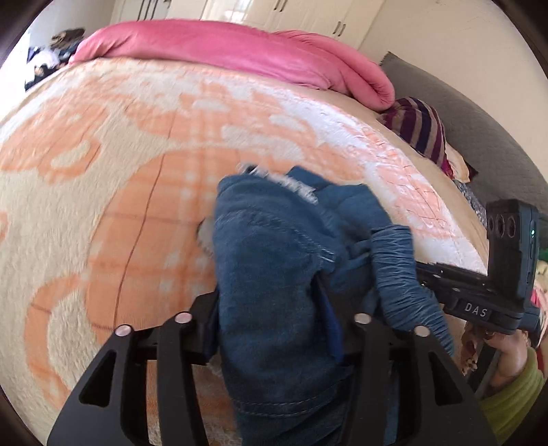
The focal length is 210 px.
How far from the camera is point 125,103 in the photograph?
0.21 m

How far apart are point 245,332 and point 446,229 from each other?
1.420 feet

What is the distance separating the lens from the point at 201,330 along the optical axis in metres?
0.07

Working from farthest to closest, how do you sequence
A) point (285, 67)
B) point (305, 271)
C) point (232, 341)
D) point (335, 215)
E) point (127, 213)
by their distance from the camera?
point (285, 67) → point (335, 215) → point (127, 213) → point (305, 271) → point (232, 341)

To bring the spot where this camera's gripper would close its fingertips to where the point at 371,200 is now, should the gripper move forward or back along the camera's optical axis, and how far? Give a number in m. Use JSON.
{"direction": "forward", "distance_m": 0.075}

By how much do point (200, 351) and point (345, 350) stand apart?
0.05 meters

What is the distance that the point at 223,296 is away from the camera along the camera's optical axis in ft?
0.28

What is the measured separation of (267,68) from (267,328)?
2.492 ft

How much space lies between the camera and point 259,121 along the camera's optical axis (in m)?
0.29

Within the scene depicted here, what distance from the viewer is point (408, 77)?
119.9 cm

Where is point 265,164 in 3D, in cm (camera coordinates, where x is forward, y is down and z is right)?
(22.1, -6.6, -0.7)

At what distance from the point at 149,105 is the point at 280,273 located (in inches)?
11.61

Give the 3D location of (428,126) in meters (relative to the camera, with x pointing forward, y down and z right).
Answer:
(0.758, -0.510, 0.801)

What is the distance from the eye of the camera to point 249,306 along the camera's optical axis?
0.09m

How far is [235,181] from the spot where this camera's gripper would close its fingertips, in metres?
0.07

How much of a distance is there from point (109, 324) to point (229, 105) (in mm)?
330

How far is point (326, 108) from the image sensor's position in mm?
497

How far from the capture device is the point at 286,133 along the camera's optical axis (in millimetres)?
290

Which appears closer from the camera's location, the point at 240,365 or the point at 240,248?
the point at 240,365

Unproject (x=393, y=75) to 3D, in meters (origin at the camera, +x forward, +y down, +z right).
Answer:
(1.317, -1.385, 1.121)

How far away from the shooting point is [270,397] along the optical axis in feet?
0.23

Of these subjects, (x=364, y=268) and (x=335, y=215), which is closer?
(x=364, y=268)

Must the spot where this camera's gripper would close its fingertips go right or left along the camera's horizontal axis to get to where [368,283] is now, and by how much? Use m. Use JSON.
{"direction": "right", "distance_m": 0.064}

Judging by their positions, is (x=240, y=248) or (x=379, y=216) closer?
(x=240, y=248)

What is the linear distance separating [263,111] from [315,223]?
0.27 m

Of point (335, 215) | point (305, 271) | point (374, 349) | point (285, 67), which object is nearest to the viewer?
point (374, 349)

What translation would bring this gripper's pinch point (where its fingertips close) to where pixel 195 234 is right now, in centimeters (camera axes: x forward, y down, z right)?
(1.0, -2.9, -5.4)
